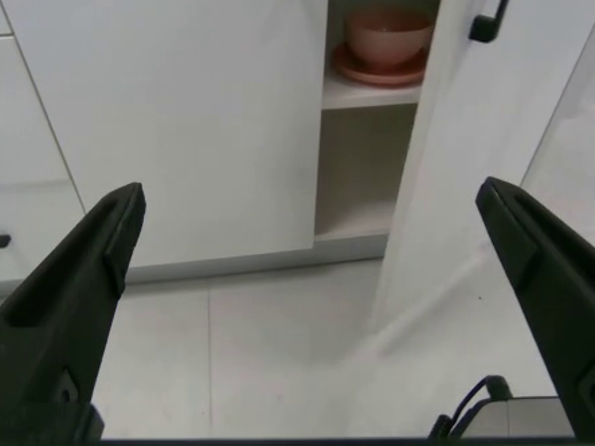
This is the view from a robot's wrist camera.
Of the surface at (511, 207) and the surface at (449, 384), the camera is closer to the surface at (511, 207).
In this image, the depth of the surface at (411, 427) is roughly 70.4 centimeters.
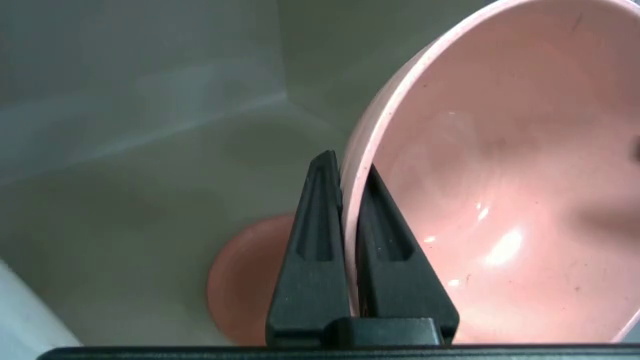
Of the surface at (498, 28) and the surface at (355, 93), the camera is closer to the surface at (498, 28).
In this image, the depth of the surface at (371, 91) is roughly 46.2 centimeters.
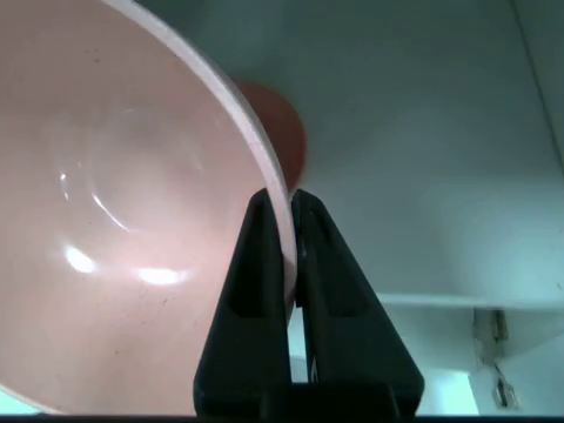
Of the surface at (280, 49) and the surface at (494, 153), the camera is closer to the surface at (494, 153).
In this image, the depth of the surface at (395, 101) is roughly 28.4 centimeters.
